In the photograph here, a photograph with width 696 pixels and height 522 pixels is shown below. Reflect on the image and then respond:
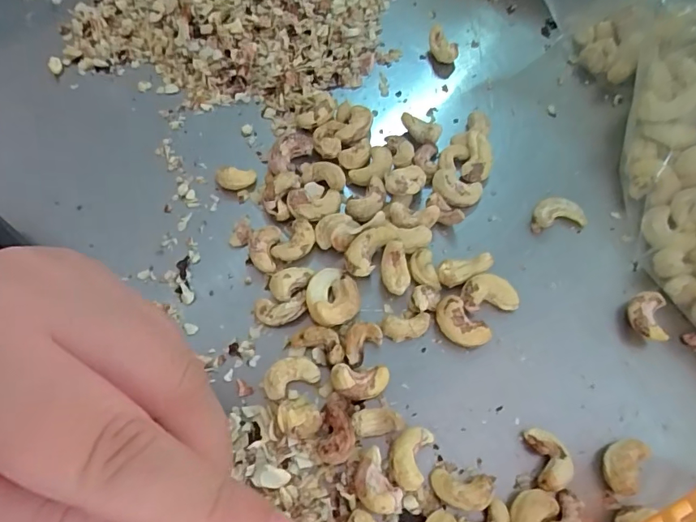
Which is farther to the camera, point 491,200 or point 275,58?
point 275,58

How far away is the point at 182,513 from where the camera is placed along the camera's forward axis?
0.088m

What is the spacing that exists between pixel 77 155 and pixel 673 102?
1.040ft

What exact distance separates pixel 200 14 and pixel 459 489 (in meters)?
0.287

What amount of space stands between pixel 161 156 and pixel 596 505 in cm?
27.0

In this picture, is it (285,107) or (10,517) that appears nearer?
(10,517)

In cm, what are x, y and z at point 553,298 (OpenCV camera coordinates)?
(10.2, 1.9, 23.8)

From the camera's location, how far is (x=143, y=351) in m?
0.106

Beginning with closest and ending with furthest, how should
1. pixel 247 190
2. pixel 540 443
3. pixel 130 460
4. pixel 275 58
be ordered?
pixel 130 460 → pixel 540 443 → pixel 247 190 → pixel 275 58

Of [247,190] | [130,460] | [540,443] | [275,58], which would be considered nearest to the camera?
[130,460]

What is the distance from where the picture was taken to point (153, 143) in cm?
26.9

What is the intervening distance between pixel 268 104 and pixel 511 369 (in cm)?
19.8

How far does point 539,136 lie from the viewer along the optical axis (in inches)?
11.07

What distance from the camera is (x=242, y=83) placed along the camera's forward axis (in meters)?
0.285

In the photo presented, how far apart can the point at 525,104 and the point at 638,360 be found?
158 millimetres

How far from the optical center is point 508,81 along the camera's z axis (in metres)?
0.296

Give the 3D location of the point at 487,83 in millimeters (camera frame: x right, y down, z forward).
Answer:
(85, -109, 294)

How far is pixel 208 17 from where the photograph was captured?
28.4 centimetres

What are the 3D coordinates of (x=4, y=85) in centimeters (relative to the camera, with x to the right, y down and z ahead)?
(-20.6, -10.5, 28.7)

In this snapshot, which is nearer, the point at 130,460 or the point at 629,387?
the point at 130,460

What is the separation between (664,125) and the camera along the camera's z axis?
0.250 meters

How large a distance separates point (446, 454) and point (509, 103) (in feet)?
0.668

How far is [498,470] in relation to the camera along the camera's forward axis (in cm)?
20.1
